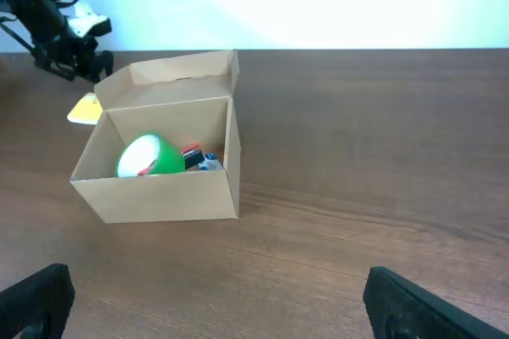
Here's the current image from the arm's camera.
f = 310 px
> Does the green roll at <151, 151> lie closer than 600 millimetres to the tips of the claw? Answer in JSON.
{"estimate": true}
